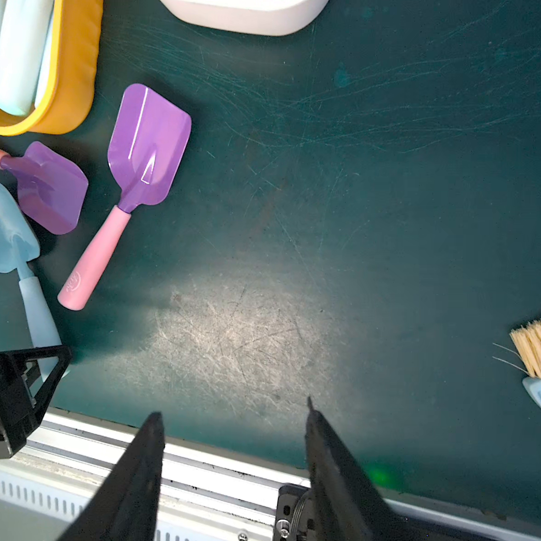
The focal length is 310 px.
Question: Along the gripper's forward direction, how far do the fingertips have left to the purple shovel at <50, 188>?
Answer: About 235 millimetres, forward only.

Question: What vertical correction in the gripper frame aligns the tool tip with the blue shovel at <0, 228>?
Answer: Shift 28 millimetres down.

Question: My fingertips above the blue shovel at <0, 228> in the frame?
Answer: No.

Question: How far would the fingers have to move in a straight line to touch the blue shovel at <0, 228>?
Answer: I'd put it at 338 millimetres.

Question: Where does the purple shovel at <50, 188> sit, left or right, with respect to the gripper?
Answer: left

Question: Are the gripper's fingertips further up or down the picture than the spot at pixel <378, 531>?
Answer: The gripper's fingertips are further up in the picture.

